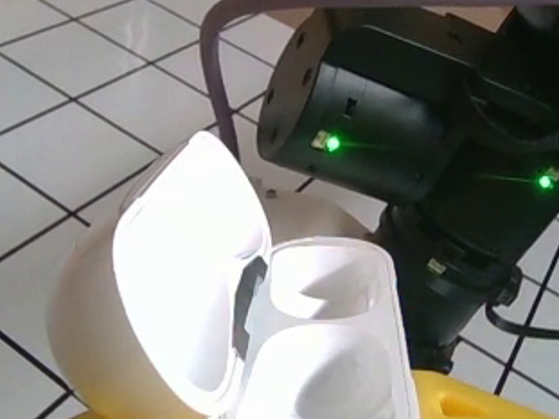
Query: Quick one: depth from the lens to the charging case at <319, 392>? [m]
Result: I'd say 0.078 metres.
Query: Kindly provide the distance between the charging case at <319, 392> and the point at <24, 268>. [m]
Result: The distance is about 0.409 metres.
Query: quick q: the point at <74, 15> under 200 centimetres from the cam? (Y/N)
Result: Y
